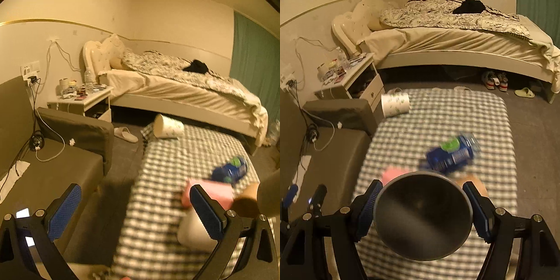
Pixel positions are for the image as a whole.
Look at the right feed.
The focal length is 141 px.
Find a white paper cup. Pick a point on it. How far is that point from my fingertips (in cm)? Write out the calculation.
Where the fingertips would meet: at (424, 184), depth ~ 12.9 cm
White paper cup: at (396, 105), depth ~ 38.8 cm
Ahead = object depth - fingertip depth = 38.8 - 12.9 = 25.9 cm
Right of the fingertips ~ -7.8 cm
Down from the fingertips ~ -15.2 cm
Distance = sqrt(ahead**2 + right**2 + down**2) = sqrt(25.9**2 + (-7.8)**2 + (-15.2)**2) = 31.0 cm
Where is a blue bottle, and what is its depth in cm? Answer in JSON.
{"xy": [450, 152], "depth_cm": 27.2}
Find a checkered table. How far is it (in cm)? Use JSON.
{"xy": [491, 120], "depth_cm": 37.0}
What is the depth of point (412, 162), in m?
0.34
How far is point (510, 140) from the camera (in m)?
0.33
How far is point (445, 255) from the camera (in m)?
0.08
